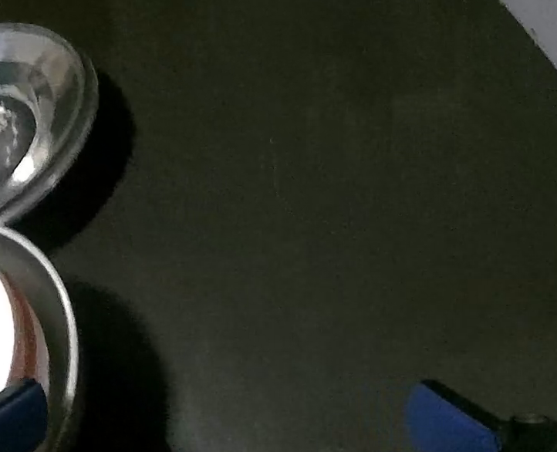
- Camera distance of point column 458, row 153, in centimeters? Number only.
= 27.7
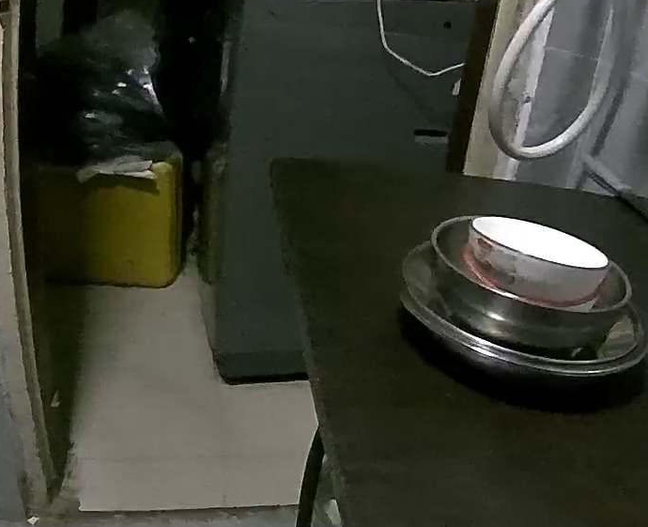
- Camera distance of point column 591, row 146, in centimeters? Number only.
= 100.0
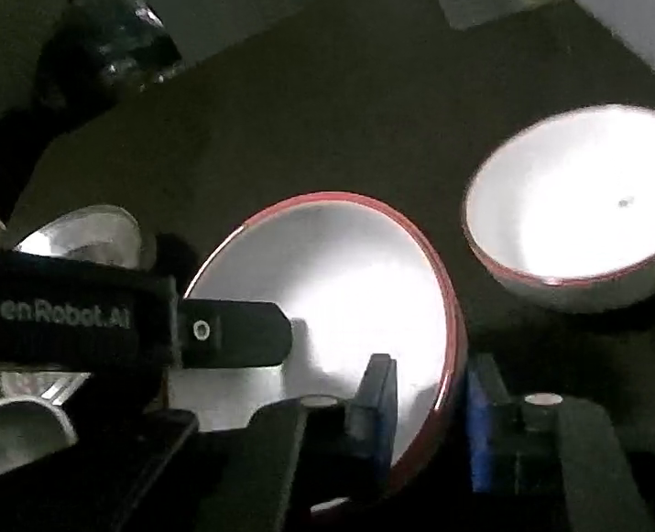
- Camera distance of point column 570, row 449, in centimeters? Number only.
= 8.1
